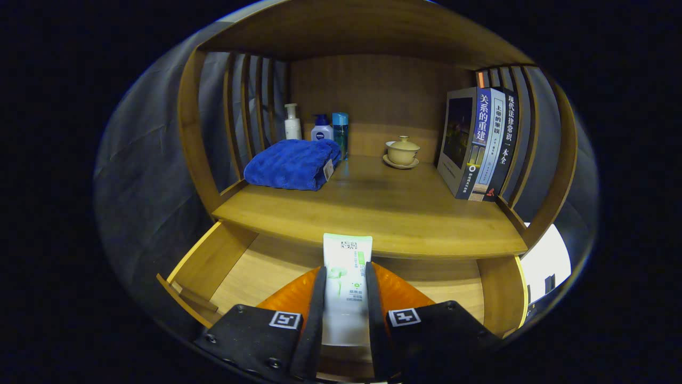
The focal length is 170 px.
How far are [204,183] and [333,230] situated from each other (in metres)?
0.258

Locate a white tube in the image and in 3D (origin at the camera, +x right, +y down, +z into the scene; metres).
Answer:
(347, 277), at (0.000, 0.074, 0.131)

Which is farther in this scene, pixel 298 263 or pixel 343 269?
pixel 298 263

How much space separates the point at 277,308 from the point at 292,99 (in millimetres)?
600

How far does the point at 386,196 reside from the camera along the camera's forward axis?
0.320 metres

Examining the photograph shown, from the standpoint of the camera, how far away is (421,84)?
0.360 metres

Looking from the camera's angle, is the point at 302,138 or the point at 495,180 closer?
the point at 495,180

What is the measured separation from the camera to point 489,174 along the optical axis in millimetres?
264

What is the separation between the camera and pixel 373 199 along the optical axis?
311 millimetres

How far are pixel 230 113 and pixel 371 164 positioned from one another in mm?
377

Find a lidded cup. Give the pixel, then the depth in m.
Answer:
[402,151], 0.398 m

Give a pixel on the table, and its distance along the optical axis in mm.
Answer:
(373, 208), 287 mm

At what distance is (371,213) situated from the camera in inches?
10.77

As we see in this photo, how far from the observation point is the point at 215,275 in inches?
9.54

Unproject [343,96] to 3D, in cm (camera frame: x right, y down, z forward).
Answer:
(-1.1, -35.0, 43.3)

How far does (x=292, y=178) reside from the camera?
31.0 centimetres

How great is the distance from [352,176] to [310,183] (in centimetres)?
11.5

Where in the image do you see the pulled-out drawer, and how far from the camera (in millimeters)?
(213, 261), 245 millimeters

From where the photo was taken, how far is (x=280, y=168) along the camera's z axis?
1.039 ft

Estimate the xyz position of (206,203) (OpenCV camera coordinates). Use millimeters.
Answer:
(-267, 9, 253)

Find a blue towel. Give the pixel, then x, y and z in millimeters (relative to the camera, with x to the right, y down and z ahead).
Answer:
(292, 164), at (-106, -77, 320)

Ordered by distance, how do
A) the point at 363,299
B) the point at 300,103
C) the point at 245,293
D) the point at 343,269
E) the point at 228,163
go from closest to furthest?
the point at 363,299, the point at 343,269, the point at 245,293, the point at 228,163, the point at 300,103
